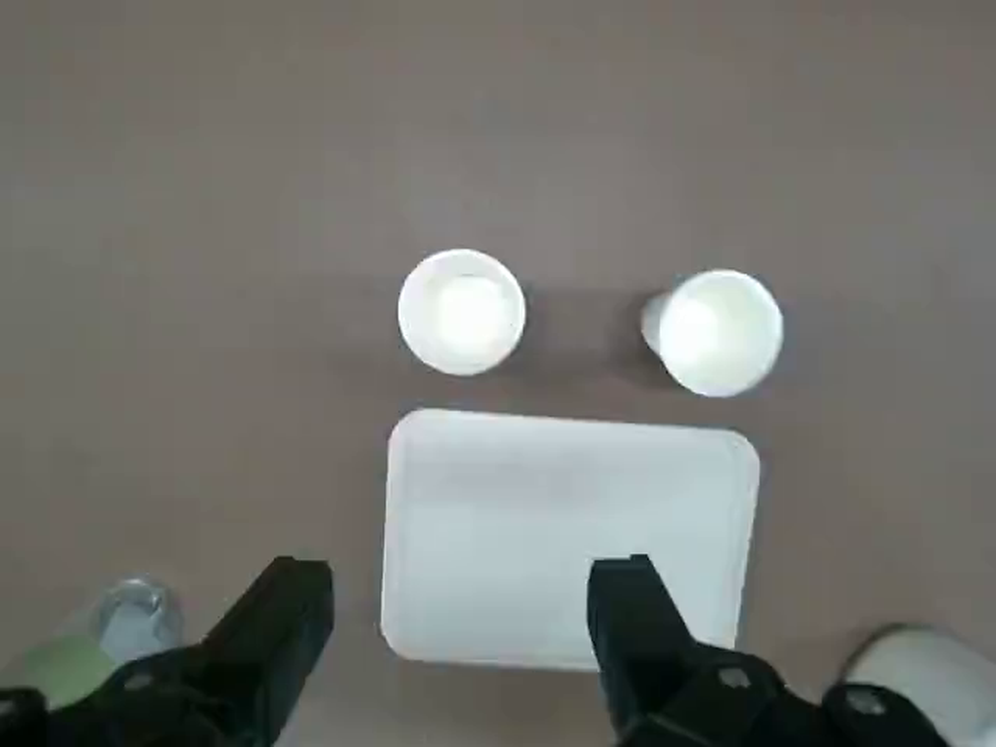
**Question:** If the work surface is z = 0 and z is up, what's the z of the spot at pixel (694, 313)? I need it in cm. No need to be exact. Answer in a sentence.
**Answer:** Its height is 7 centimetres.

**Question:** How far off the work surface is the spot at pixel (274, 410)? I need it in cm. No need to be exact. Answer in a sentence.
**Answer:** It's 0 centimetres up.

